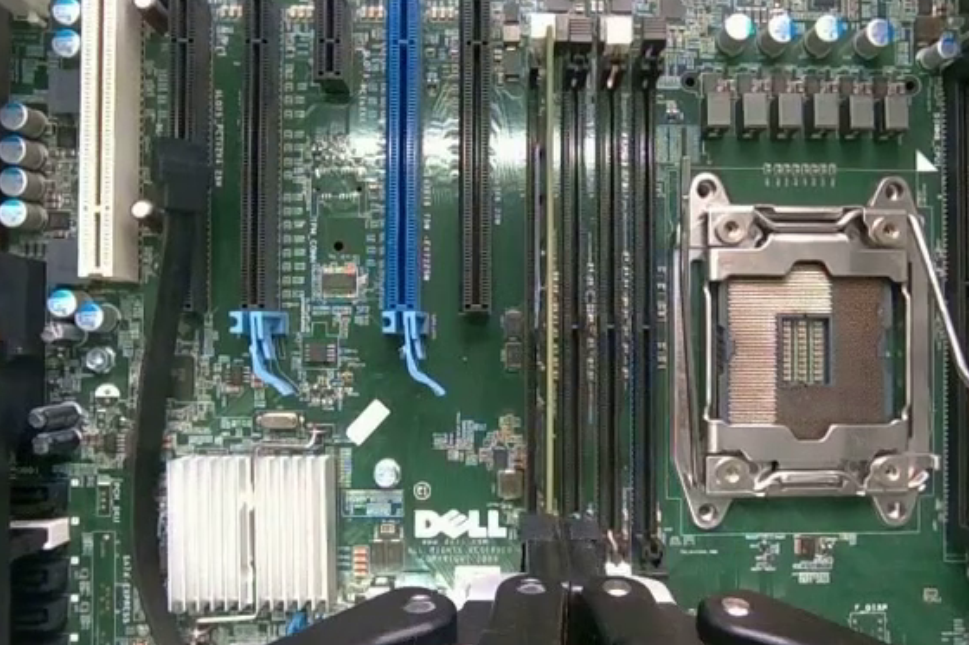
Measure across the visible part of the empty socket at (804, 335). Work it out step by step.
Real size: about 8.3 cm
Opposite edges: (802, 206), (807, 495)
Size in pixels = sqrt((807 - 802)^2 + (495 - 206)^2) = 289 px
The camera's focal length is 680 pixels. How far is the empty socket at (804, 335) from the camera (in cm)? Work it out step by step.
Distance from the camera = focal length * real size / size in pixels = 680 * 8.3 / 289 = 19.5 cm
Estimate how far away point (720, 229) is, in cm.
19.4
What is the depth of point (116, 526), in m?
0.20
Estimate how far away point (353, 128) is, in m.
0.20
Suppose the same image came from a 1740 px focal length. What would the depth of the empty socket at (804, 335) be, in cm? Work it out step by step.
Distance from the camera = focal length * real size / size in pixels = 1740 * 8.3 / 289 = 50.0 cm
